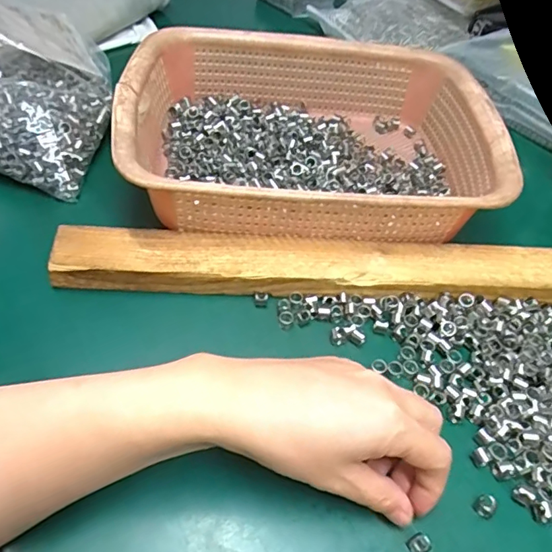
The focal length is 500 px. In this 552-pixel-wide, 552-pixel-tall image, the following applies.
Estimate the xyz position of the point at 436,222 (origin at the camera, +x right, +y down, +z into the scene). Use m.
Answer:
(0.118, -0.039, 0.370)

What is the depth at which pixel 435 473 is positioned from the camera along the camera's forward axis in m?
0.256

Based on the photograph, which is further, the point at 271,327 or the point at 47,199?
the point at 47,199

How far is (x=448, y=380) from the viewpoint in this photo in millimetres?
328

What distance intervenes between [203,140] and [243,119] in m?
0.051

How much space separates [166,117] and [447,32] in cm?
36.4

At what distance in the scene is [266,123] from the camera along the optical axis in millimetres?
462

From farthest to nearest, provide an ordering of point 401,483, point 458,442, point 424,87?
point 424,87 > point 458,442 > point 401,483

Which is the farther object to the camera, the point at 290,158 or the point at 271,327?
the point at 290,158

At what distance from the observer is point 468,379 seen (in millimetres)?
330

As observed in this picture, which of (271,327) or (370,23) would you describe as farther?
(370,23)

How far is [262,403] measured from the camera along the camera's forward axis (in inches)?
9.26

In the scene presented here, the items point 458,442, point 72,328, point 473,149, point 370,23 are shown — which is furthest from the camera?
point 370,23

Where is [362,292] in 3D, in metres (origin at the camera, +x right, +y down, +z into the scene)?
(0.063, 0.012, 0.364)

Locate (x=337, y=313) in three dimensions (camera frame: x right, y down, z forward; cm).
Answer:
(4.4, 2.7, 35.9)

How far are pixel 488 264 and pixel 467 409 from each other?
4.48 inches

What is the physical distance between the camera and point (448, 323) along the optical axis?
13.80 inches

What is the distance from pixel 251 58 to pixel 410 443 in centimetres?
36.7

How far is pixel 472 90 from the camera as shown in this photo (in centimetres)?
42.7

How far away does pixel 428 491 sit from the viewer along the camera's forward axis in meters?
0.265

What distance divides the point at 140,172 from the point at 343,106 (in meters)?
0.253

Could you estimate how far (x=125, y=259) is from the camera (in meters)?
0.352

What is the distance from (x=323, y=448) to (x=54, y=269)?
0.741 feet
